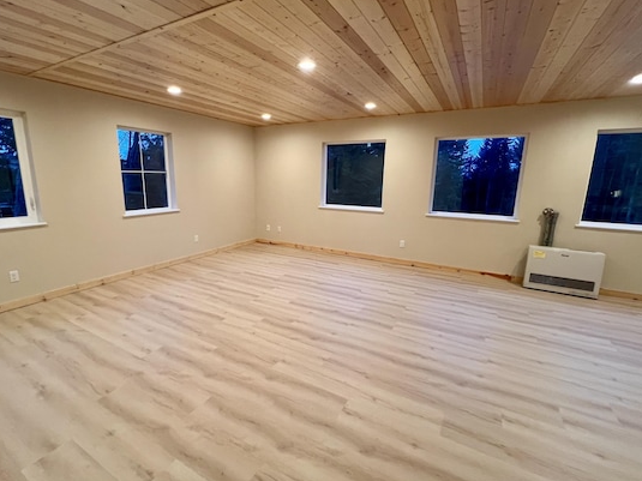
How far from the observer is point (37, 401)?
180 cm

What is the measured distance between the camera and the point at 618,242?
3922mm

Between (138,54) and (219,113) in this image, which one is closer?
(138,54)

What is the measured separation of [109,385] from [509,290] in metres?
4.36

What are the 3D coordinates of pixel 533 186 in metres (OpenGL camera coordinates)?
(2.81, 0.73, -4.22)

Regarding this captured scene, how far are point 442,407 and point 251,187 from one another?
515cm

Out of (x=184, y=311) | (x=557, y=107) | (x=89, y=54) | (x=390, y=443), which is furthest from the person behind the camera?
(x=557, y=107)

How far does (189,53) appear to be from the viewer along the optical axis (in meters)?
2.36

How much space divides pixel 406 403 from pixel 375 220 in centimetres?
358

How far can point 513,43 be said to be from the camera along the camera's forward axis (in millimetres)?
2281

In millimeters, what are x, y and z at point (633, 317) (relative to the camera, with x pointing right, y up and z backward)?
(3246, -796, -3396)

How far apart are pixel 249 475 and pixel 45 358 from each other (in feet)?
6.34

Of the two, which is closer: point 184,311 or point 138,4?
point 138,4

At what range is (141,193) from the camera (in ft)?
13.8

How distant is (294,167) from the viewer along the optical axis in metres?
5.71

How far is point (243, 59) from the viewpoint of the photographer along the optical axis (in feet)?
8.21

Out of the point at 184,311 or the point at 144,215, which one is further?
the point at 144,215

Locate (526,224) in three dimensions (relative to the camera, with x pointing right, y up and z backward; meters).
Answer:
(2.79, 0.22, -4.33)

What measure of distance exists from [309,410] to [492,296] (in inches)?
115

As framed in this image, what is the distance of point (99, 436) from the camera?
1.59 meters

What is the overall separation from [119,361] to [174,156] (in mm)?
3224

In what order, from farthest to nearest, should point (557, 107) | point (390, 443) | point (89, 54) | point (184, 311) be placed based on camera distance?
point (557, 107) → point (184, 311) → point (89, 54) → point (390, 443)

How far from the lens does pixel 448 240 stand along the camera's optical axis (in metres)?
4.79
